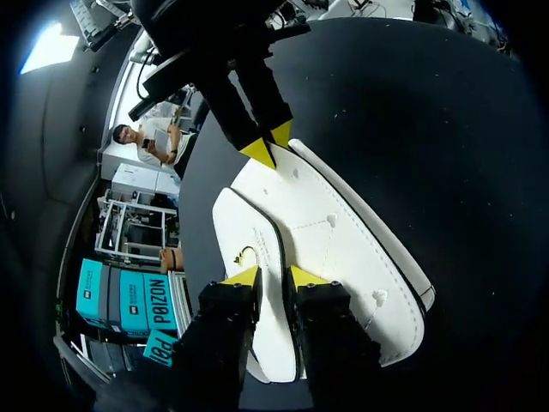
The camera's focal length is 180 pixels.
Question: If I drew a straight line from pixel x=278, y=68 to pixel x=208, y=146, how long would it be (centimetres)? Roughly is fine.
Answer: 29 cm

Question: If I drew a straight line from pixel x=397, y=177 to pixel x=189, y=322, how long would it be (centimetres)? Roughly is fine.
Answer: 99 cm

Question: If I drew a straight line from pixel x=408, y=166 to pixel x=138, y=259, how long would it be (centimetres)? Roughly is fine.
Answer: 319 cm

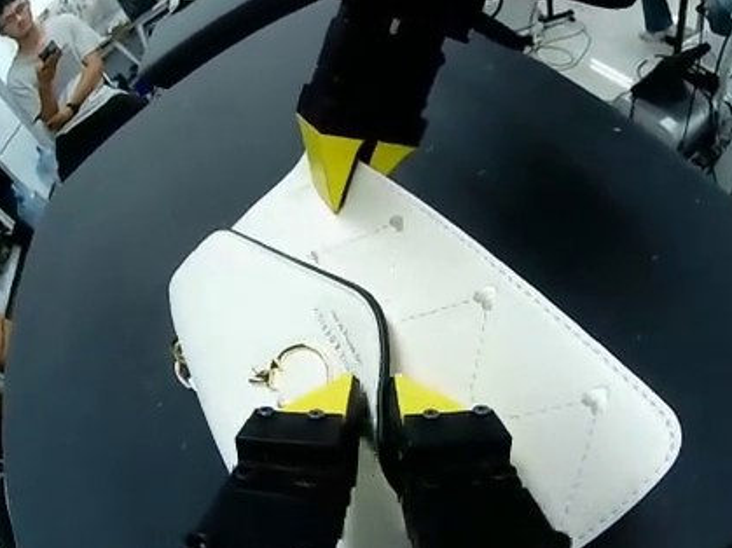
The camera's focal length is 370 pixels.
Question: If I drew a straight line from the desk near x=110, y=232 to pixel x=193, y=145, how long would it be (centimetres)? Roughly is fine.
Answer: 13 cm

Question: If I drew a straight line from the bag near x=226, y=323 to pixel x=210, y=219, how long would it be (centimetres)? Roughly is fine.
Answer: 15 cm

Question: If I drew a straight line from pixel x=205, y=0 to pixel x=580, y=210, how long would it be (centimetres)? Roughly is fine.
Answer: 158 cm

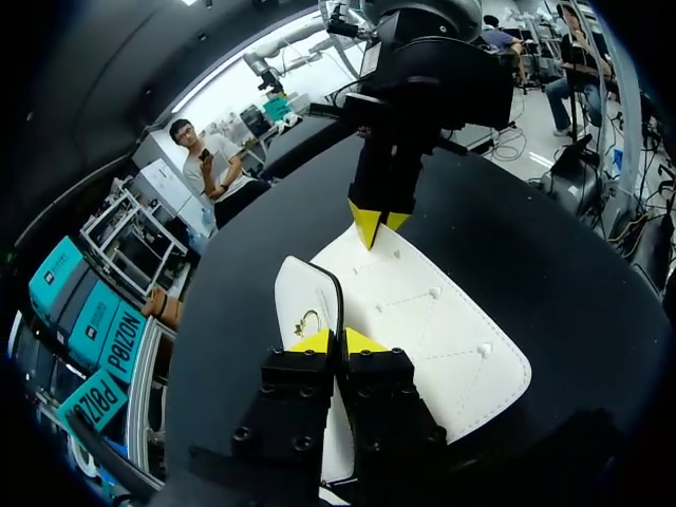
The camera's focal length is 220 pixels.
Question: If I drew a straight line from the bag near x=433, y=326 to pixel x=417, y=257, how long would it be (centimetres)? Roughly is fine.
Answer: 5 cm

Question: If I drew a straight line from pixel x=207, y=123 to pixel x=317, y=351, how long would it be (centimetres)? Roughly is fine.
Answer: 559 cm

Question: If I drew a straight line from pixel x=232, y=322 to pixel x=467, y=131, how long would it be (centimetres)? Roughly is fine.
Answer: 188 cm

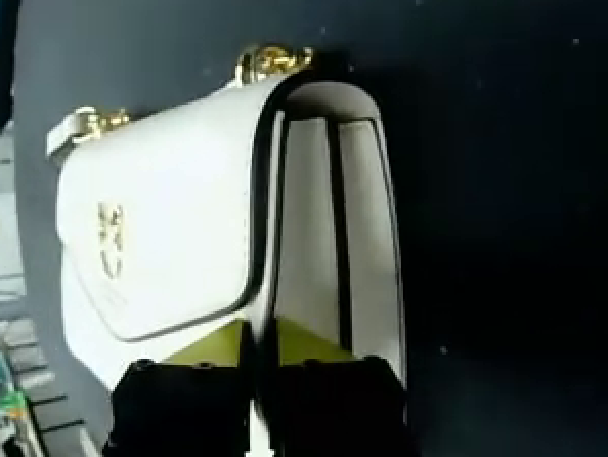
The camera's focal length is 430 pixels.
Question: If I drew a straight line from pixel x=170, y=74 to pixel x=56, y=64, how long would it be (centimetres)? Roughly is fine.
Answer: 30 cm

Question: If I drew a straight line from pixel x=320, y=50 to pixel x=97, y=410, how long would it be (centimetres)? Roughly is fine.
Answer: 47 cm

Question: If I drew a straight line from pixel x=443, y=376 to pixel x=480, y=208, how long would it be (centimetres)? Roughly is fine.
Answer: 6 cm

